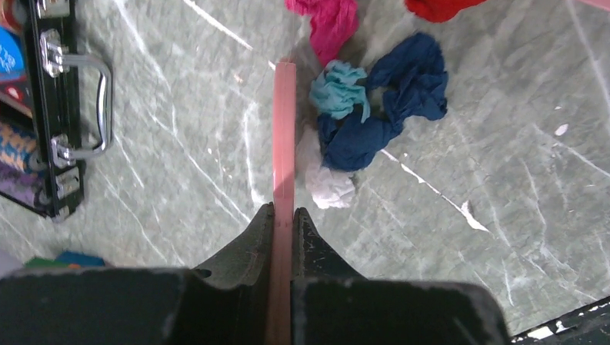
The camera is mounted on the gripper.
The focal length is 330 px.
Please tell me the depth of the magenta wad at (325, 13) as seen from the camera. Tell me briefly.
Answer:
Approximately 20.4cm.
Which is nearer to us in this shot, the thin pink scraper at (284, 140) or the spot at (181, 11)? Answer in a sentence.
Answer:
It looks like the thin pink scraper at (284, 140) is nearer.
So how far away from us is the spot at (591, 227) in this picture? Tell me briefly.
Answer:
Depth: 23.5cm.
